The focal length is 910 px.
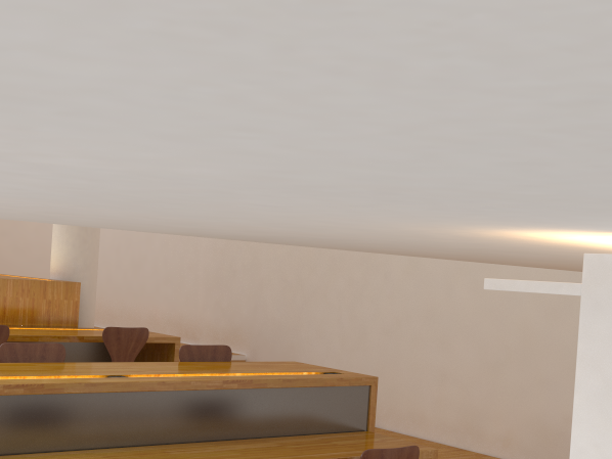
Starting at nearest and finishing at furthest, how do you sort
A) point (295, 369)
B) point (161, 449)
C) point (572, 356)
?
point (161, 449), point (295, 369), point (572, 356)

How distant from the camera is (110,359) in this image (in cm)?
758

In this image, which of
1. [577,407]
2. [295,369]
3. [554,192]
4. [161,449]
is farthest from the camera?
[295,369]

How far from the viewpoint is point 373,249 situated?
2.38m

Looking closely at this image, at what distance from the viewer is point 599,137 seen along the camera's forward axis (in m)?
0.48

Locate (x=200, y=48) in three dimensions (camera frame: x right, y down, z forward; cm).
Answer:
(-4, -7, 33)

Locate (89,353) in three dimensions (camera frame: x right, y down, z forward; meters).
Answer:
(-1.81, 1.04, 7.45)

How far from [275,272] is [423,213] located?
24.0 ft

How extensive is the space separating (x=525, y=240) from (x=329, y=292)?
20.6 ft

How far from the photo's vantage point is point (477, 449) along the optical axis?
6438 mm

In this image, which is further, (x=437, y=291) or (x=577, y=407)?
(x=437, y=291)

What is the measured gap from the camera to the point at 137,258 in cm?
1028

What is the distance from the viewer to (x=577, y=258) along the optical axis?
6.79 ft

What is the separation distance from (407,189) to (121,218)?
87cm

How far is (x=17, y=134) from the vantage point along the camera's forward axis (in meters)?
0.58

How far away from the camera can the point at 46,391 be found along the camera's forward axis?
12.9ft

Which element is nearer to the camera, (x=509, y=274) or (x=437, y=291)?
(x=509, y=274)

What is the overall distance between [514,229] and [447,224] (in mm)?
93

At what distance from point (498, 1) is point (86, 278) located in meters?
7.97

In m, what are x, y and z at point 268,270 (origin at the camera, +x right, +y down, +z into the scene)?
(-0.35, 0.38, 8.41)

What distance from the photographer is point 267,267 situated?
332 inches

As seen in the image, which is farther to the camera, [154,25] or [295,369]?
[295,369]

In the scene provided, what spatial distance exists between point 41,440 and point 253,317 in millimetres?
4655
